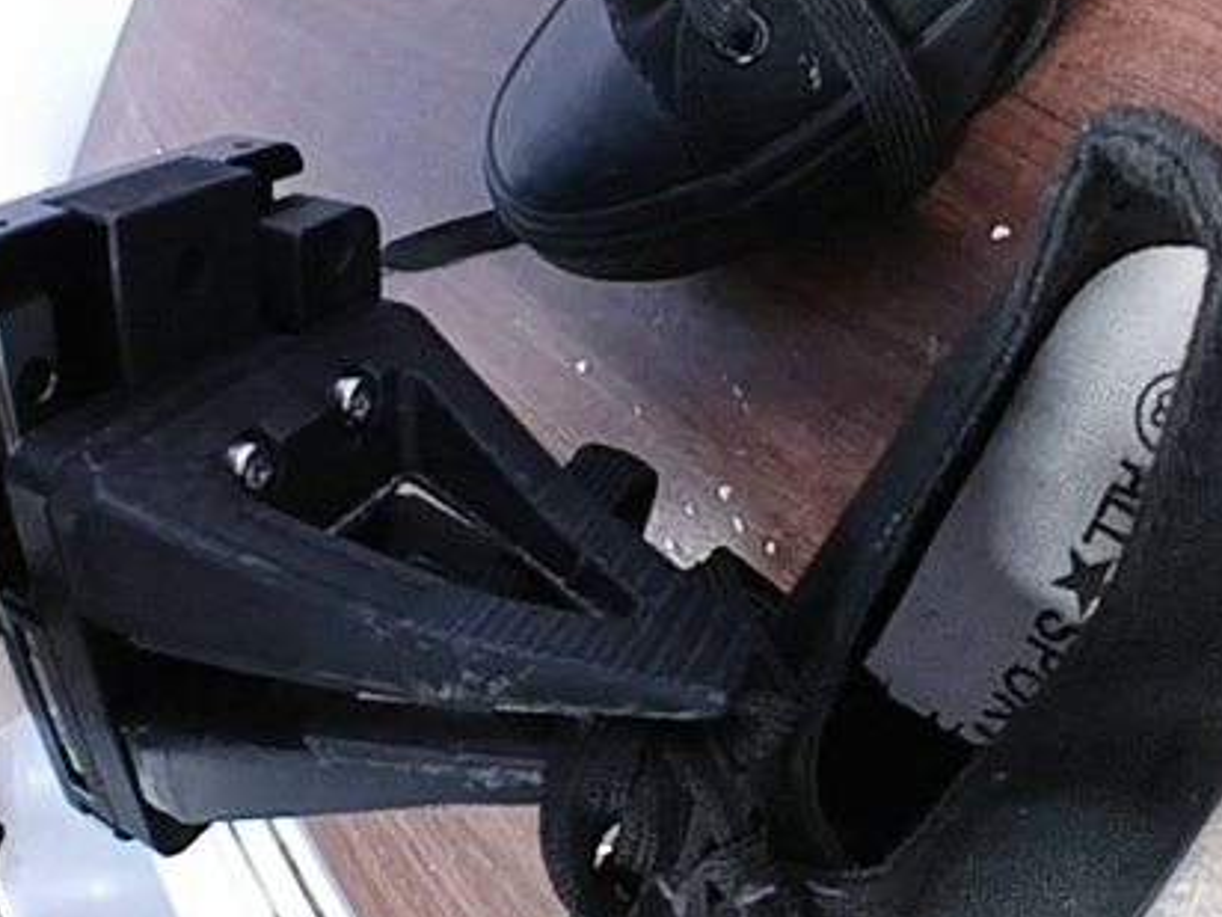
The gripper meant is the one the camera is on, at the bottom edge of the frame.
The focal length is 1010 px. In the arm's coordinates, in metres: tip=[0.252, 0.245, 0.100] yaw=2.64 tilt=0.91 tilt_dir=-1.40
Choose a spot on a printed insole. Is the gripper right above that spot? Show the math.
Printed insole: at (1018, 565)
Going straight down, the gripper lands at: (853, 859)
Error right in the picture ≈ 0.017 m
Error up in the picture ≈ 0.036 m
Picture right, in the arm's axes = (cos(yaw), sin(yaw)) = (cos(2.64), sin(2.64)) = (-0.877, 0.481)
Picture up, in the arm's axes = (-sin(yaw), cos(yaw)) = (-0.481, -0.877)
Move = error right * picture right + error up * picture up = 0.017 * (-0.877, 0.481) + 0.036 * (-0.481, -0.877) = (-0.032, -0.023) m
New position = tip + move = (0.252, 0.245) + (-0.032, -0.023) = (0.220, 0.222) m
Length of the move = sqrt((-0.032)^2 + (-0.023)^2) = 0.039 m
Lined up (within 0.02 m)? 0.039 >= 0.02, so no
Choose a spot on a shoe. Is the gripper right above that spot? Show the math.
Shoe: at (959, 639)
Going straight down, the gripper lands at: (853, 859)
Error right in the picture ≈ 0.008 m
Error up in the picture ≈ 0.026 m
Picture right, in the arm's axes = (cos(yaw), sin(yaw)) = (cos(2.64), sin(2.64)) = (-0.877, 0.481)
Picture up, in the arm's axes = (-sin(yaw), cos(yaw)) = (-0.481, -0.877)
Move = error right * picture right + error up * picture up = 0.008 * (-0.877, 0.481) + 0.026 * (-0.481, -0.877) = (-0.020, -0.019) m
New position = tip + move = (0.252, 0.245) + (-0.020, -0.019) = (0.232, 0.226) m
Length of the move = sqrt((-0.020)^2 + (-0.019)^2) = 0.028 m
Lined up (within 0.02 m)? 0.028 >= 0.02, so no
